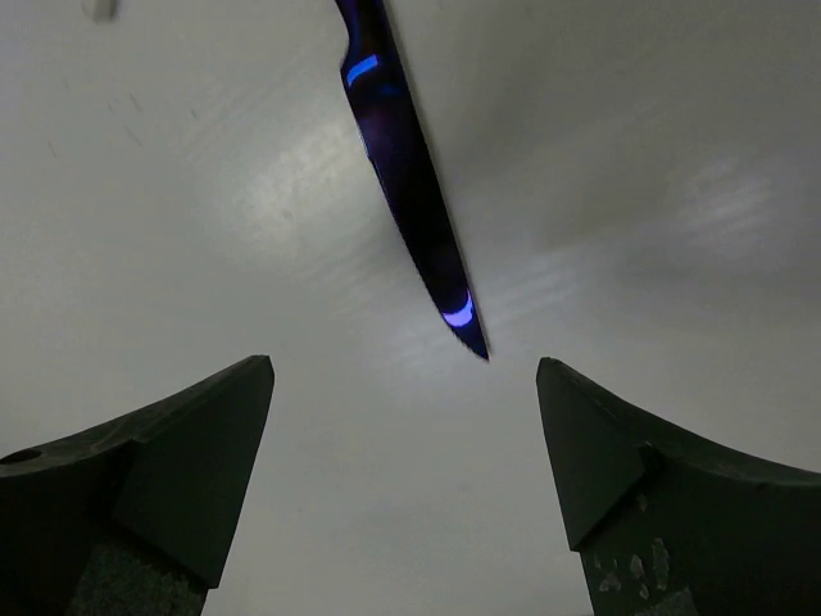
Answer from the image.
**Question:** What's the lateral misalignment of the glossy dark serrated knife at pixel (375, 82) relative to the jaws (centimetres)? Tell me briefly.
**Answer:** Looks like 0.9 cm left.

